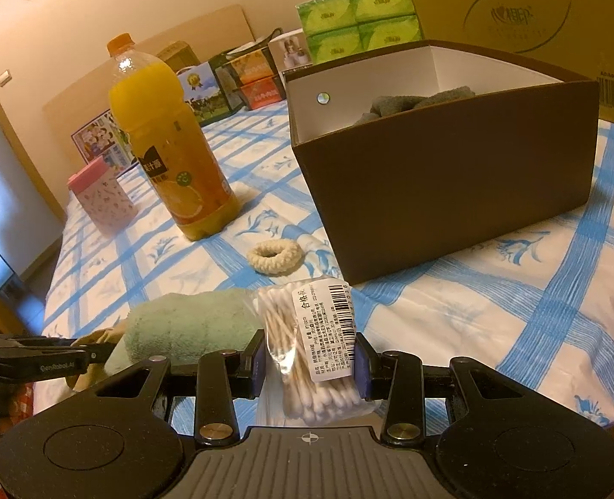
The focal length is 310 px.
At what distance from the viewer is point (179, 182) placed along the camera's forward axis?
341mm

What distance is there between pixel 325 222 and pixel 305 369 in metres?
0.10

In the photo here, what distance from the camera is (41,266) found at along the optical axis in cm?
226.3

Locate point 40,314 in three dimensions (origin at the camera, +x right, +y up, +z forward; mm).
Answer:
(-1936, -444, 1682)

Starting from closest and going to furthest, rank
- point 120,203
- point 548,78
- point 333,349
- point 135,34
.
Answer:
point 333,349
point 548,78
point 120,203
point 135,34

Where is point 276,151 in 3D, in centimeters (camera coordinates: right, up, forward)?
(-5.2, 16.5, 52.1)

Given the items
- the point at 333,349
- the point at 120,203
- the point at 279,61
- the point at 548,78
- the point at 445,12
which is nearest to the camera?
the point at 333,349

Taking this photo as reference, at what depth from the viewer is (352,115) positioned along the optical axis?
48.3 cm

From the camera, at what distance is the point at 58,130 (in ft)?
4.16

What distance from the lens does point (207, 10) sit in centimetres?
149.4

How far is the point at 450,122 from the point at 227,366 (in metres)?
0.17

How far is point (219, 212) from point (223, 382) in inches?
12.89

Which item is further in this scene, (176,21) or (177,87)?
(176,21)

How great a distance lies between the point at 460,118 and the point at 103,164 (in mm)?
569

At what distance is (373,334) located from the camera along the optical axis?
0.654 feet

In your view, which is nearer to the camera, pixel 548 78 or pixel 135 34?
pixel 548 78

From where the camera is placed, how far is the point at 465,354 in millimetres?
162

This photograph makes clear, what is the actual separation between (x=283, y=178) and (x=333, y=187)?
0.25 metres

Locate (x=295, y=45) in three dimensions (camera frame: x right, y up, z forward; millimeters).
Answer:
(-30, 503, 670)

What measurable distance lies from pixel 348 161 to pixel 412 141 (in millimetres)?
40

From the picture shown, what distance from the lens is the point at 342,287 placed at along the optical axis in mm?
139

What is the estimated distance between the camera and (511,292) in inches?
7.22

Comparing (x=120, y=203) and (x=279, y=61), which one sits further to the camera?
(x=279, y=61)
